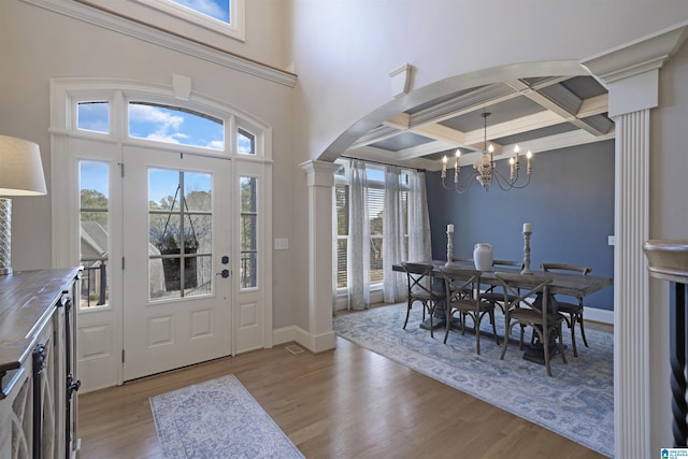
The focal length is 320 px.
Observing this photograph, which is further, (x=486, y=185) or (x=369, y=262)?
(x=369, y=262)

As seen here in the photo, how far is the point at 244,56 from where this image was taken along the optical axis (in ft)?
11.5

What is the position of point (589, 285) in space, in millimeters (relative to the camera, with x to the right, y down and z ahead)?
(2270, 517, 2934)

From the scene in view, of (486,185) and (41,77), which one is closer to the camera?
(41,77)

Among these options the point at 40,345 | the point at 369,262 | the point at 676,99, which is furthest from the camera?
the point at 369,262

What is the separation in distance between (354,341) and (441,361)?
41.5 inches

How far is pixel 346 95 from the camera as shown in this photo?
3.07 m

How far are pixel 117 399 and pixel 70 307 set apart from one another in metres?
1.54

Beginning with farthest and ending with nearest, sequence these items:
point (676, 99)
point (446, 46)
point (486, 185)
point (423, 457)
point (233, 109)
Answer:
1. point (486, 185)
2. point (233, 109)
3. point (446, 46)
4. point (423, 457)
5. point (676, 99)

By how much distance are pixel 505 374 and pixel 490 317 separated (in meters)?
1.01

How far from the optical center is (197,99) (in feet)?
10.2

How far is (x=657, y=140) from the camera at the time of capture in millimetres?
1456

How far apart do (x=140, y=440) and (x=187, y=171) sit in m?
2.21

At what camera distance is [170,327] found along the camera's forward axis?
3037 millimetres

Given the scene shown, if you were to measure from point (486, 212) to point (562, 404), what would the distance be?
380 centimetres

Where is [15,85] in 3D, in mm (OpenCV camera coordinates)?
(-2437, -1069, 2355)

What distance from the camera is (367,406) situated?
240cm

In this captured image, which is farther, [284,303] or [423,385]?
[284,303]

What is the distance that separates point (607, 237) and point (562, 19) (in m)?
3.81

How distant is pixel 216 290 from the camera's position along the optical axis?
129 inches

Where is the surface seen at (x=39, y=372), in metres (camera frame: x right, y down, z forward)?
(-0.75, 0.35, 0.78)

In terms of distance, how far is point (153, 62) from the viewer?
2.91m

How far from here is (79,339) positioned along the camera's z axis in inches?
103
